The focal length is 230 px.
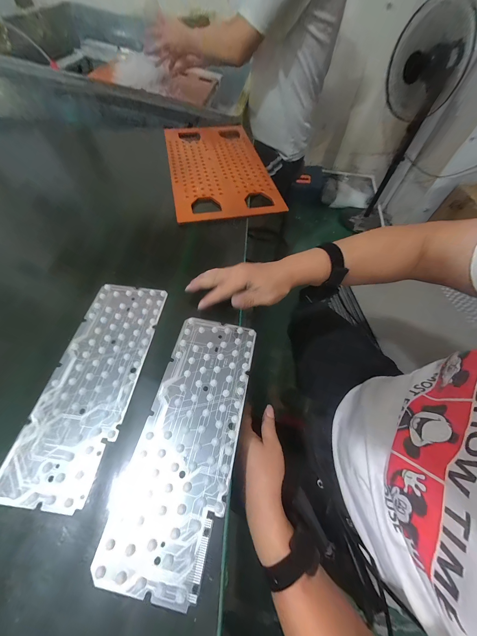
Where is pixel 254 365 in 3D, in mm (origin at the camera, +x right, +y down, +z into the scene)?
(78, 228, 1110)

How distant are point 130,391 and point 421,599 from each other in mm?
359

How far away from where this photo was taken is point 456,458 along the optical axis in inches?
7.88

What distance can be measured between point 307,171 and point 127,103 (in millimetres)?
1088

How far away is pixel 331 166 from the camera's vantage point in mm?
1426

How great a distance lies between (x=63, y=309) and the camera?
6.050 feet

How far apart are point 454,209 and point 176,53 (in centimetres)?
134.2

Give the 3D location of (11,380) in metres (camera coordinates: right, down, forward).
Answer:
(-0.977, 0.270, 0.984)

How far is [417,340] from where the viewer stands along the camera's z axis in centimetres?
73.0

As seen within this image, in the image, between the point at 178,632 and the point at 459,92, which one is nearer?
the point at 178,632

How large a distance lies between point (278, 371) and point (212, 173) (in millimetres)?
860

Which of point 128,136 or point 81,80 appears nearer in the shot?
point 81,80

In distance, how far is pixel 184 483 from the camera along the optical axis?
0.245m

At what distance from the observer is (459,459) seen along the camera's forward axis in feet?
0.649

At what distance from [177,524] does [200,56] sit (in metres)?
1.210

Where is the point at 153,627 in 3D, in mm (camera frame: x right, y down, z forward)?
(-72, 262, 194)

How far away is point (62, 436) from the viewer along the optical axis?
266 mm

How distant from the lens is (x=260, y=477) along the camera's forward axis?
0.906 feet

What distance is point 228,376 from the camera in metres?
0.307

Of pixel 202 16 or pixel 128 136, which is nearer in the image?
pixel 128 136

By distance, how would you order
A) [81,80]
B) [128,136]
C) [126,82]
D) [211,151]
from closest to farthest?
[211,151]
[81,80]
[128,136]
[126,82]

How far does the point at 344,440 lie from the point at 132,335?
1.187 ft

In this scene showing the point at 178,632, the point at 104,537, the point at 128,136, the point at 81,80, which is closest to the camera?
the point at 178,632
